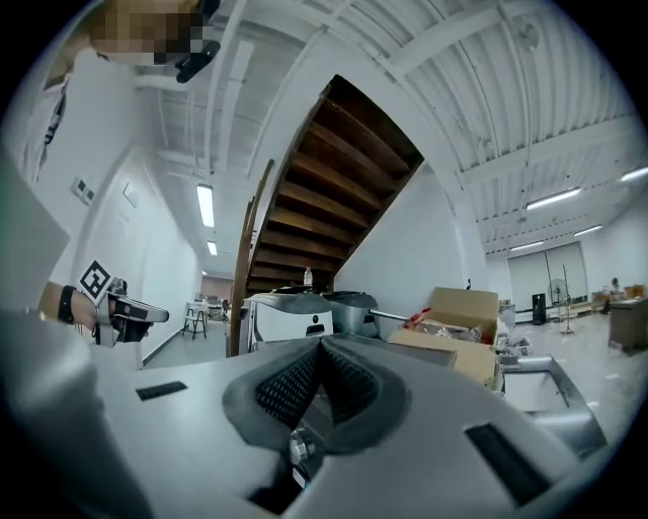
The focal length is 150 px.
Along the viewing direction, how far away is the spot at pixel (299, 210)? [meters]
1.50 m.
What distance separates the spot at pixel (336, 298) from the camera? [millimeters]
1414 mm.
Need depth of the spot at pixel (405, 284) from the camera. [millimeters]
1457 mm.
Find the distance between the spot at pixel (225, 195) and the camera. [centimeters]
198 cm.
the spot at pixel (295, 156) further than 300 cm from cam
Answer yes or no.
No.
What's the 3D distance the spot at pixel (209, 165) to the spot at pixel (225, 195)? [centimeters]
87 cm.
